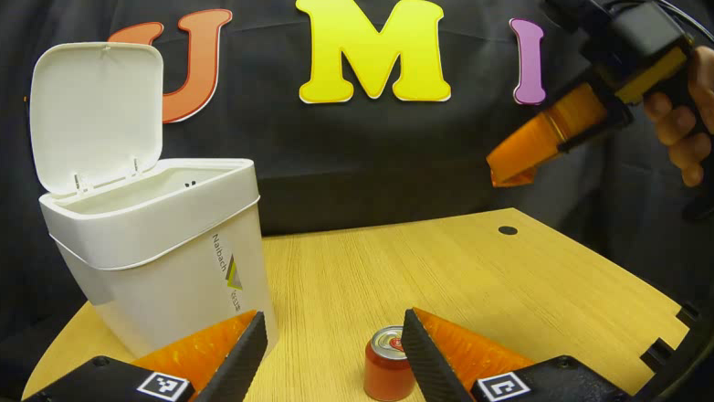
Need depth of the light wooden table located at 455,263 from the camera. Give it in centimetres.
53.7 cm

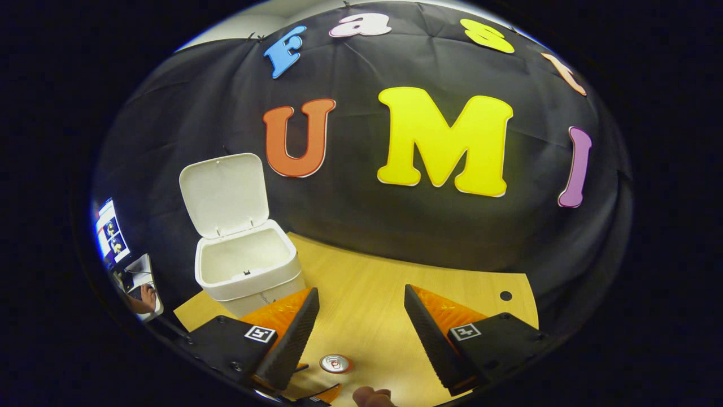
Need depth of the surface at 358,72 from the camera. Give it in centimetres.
40.5 cm

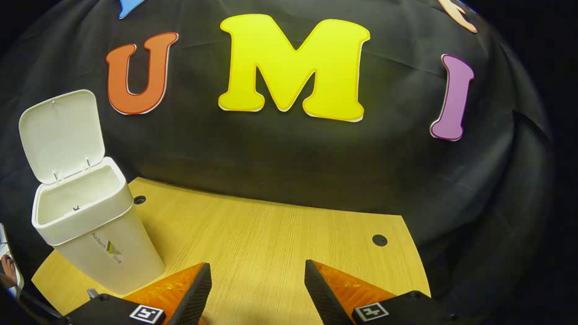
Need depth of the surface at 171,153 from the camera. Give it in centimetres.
55.5 cm

